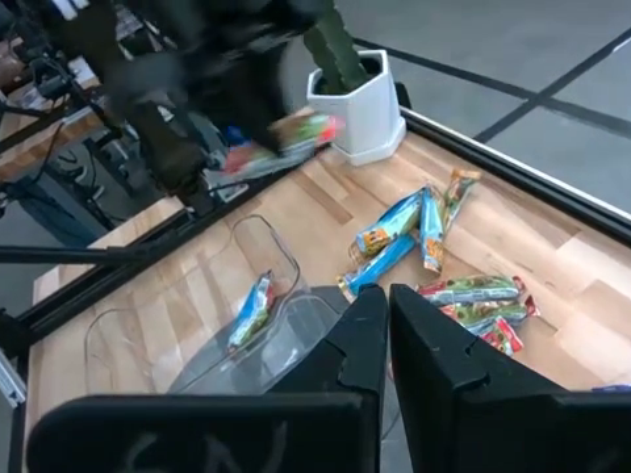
pixel 195,226 range from camera = 767 mm
Euclidean pixel 195,226–the white pot at 359,107 = 351 mm
farther from camera (the white pot at 359,107 vs pixel 605,141) = pixel 605,141
pixel 12,273 → pixel 9,191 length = 1153 mm
more remote of pixel 310,267 and pixel 9,191 = pixel 9,191
distant one of pixel 467,74, pixel 187,351 = pixel 467,74
lens-to-pixel 12,273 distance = 2545 mm
